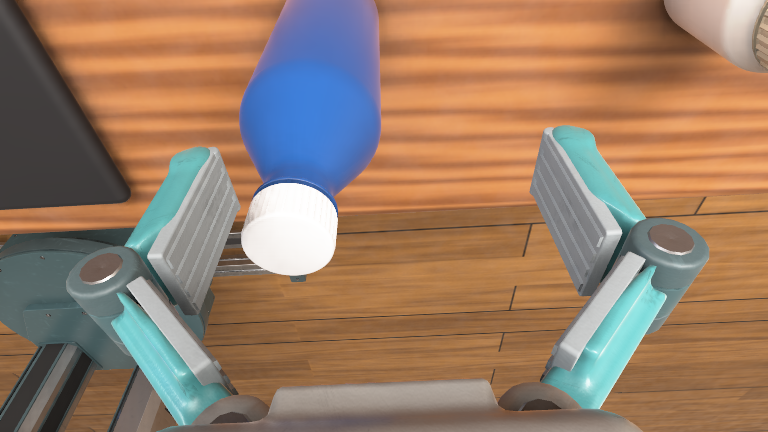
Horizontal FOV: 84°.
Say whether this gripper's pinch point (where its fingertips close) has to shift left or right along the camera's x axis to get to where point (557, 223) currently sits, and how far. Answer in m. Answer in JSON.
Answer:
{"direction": "right", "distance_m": 0.049}

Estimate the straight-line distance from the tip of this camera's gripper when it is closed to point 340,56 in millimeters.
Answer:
80

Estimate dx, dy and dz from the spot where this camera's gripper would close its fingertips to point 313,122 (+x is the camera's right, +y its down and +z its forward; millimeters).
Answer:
(-27, -21, 32)

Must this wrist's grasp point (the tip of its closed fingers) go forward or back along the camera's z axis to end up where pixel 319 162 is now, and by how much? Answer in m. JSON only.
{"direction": "forward", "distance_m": 0.028}

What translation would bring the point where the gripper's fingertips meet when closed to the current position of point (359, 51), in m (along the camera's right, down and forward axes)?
(-0.011, -0.065, 0.072)

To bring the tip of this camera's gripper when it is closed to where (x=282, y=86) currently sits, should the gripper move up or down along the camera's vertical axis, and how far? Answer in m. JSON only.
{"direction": "up", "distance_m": 0.037}

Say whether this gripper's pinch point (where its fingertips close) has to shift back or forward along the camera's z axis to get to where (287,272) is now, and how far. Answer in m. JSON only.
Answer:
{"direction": "forward", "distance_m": 0.020}

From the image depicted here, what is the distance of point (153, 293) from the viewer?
3.49 inches

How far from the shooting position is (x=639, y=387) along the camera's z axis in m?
1.760

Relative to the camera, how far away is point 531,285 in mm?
1269

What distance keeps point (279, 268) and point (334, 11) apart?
0.478 ft

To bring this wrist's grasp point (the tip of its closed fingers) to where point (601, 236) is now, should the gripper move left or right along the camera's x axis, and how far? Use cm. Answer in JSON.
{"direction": "right", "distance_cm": 4.9}

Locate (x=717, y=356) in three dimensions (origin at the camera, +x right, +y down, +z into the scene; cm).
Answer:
(124.1, 52.3, 159.0)

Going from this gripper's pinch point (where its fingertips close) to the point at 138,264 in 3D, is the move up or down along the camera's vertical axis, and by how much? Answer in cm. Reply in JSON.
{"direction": "down", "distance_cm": 2.6}

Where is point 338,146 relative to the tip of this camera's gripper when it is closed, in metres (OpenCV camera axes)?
(-0.017, -0.013, 0.035)

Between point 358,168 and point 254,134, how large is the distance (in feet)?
0.150

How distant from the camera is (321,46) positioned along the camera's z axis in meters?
0.190

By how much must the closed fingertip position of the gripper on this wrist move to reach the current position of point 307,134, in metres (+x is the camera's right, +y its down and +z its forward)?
(-0.029, -0.016, 0.030)

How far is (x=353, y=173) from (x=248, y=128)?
0.048 meters

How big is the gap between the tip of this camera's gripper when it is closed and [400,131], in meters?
0.243
